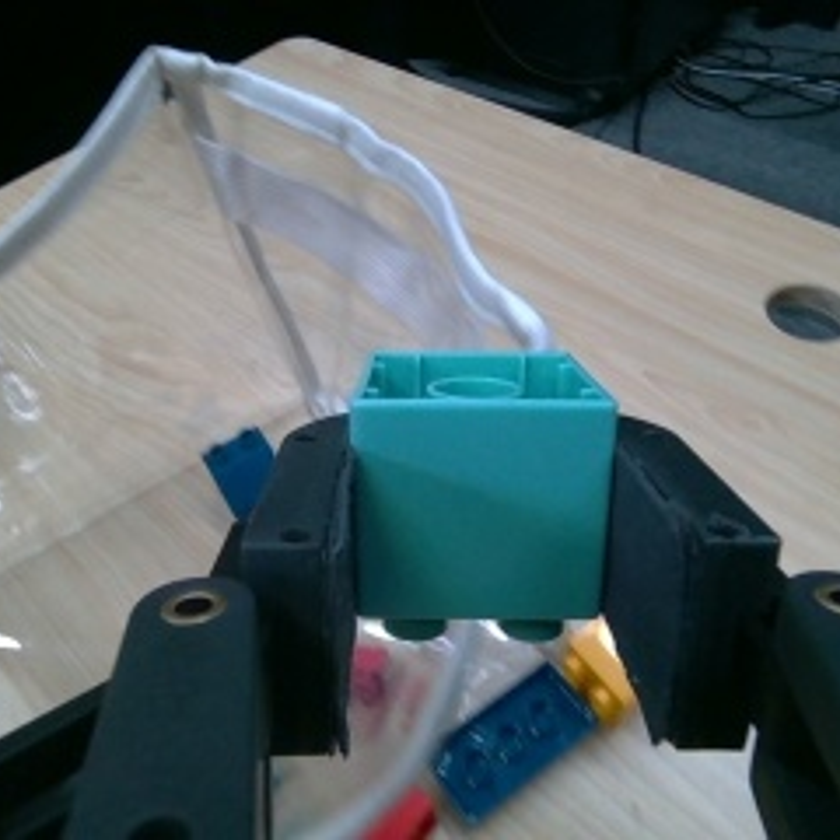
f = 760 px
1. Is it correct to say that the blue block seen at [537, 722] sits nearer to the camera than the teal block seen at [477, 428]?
no
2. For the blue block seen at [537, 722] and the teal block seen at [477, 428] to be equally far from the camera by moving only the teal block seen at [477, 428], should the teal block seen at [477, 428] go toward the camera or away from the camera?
away from the camera
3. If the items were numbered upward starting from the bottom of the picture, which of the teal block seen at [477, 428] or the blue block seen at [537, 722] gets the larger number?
the teal block
